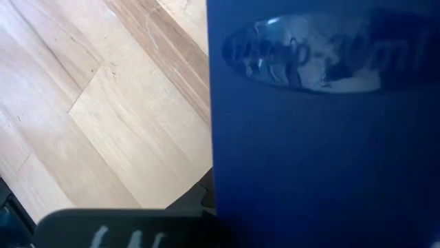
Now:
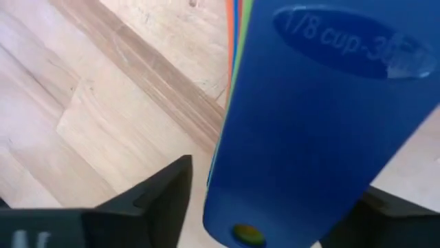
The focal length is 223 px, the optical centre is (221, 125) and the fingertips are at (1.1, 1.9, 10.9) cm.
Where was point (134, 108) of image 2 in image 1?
[159, 100]
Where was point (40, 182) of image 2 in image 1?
[45, 167]
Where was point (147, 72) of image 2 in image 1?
[178, 63]
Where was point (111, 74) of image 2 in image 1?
[138, 59]
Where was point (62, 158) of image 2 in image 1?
[71, 143]
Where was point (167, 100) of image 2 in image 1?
[198, 97]
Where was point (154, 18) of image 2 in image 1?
[195, 4]
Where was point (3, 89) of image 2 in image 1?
[19, 63]
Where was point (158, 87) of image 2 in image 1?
[189, 81]
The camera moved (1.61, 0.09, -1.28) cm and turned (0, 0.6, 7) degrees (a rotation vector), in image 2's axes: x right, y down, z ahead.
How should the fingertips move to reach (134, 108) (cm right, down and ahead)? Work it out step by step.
Same point in image 1: (159, 100)
Lens distortion: small
Without the rotation = (159, 100) rotated by (0, -0.6, -7) degrees = (154, 108)
Shift in x = 154 − 134 = 20 px
Pixels from centre = 154 − 221 = -67 px
Depth = (focal length × move right − pixels from centre × move ahead) / shift = (223 × 1.61 − (-67) × (-1.28)) / 20 = (359.03 − 85.76) / 20 = 273.27 / 20 = 13.7 cm
Right of the camera = (x − centre x) × depth / focal length = (134 − 221) × 13.7 / 223 = -5.3 cm
Down from the camera = (y − centre y) × depth / focal length = (108 − 125) × 13.7 / 223 = -1.0 cm
Offset = (right, down, depth) − fingertips = (-5.3, -1.0, 13.7) − (1.1, 1.9, 10.9) = (-6.4, -2.9, 2.8) cm
Between the fingers? no
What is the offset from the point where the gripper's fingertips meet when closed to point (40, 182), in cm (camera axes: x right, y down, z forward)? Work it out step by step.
Same point in image 1: (45, 167)
Lens distortion: small
Without the rotation = (45, 167) rotated by (0, -0.6, -7) degrees = (48, 189)
Shift in x = 48 − 40 = 8 px, too small to triangulate
Estimated depth ≈ 17.5 cm
Right of the camera ≈ -14.4 cm
Down from the camera ≈ 4.5 cm
Offset = (right, down, depth) − fingertips = (-14.4, 4.5, 17.5) − (1.1, 1.9, 10.9) = (-15.5, 2.6, 6.6) cm
Between the fingers? no
